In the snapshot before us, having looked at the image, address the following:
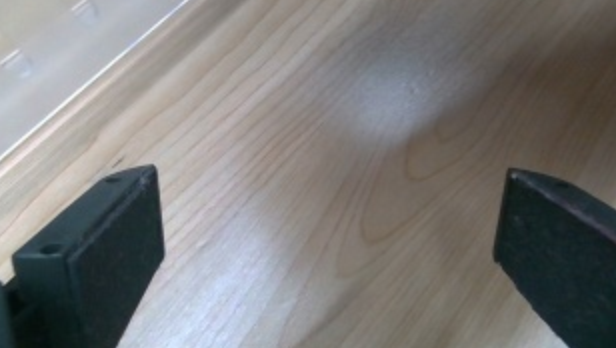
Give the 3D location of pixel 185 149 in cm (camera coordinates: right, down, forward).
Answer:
(-5.3, -1.1, 18.5)

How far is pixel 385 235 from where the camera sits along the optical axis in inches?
6.01

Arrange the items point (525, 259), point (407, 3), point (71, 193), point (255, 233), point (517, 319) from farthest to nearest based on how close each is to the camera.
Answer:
point (407, 3) > point (71, 193) > point (255, 233) > point (517, 319) > point (525, 259)

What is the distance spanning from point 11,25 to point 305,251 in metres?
0.15

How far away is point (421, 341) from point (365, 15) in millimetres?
153

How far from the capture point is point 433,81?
7.33 inches

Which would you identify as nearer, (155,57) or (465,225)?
(465,225)

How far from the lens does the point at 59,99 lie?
203 millimetres

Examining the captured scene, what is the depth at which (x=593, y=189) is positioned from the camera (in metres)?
0.15

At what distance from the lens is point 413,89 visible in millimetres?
186

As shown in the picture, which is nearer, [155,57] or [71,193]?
[71,193]

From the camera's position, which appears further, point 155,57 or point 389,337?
point 155,57

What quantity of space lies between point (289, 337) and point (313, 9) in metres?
0.16

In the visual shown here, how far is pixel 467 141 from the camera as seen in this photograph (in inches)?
6.63

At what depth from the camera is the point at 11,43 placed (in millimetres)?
174

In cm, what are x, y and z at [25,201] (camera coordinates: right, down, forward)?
(-12.3, 1.2, 18.2)

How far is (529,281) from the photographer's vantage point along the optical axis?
90 millimetres

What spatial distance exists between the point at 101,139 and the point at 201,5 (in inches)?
3.78

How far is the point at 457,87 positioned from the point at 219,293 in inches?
4.96

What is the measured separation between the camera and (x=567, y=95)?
0.568 feet

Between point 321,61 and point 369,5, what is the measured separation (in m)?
0.04

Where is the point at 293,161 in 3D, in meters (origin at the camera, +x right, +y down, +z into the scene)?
(-0.006, -0.005, 0.174)

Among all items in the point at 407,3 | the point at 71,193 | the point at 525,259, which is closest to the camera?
the point at 525,259
